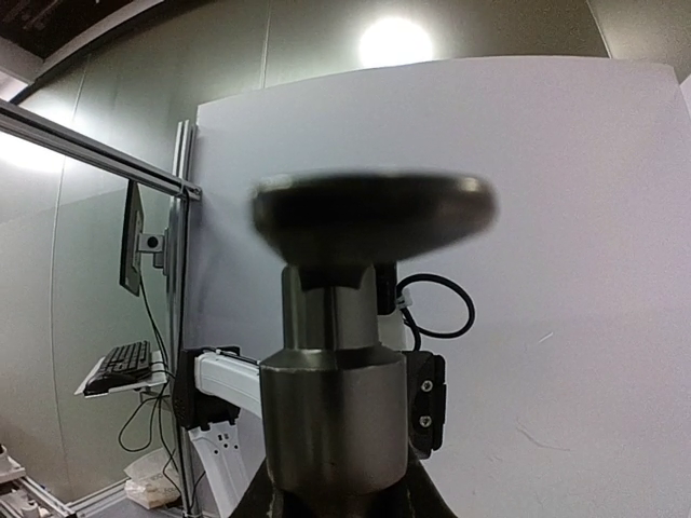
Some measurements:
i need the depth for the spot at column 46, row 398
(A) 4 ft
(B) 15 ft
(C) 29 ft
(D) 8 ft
A
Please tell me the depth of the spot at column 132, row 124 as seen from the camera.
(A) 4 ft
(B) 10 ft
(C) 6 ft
A
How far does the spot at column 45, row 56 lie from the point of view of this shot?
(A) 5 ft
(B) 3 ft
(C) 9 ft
A
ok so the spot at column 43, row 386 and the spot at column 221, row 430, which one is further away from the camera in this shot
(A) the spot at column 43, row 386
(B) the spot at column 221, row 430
A
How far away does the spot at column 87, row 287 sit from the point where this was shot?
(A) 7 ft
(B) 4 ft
B
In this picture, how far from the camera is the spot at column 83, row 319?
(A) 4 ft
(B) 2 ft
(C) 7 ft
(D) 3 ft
A
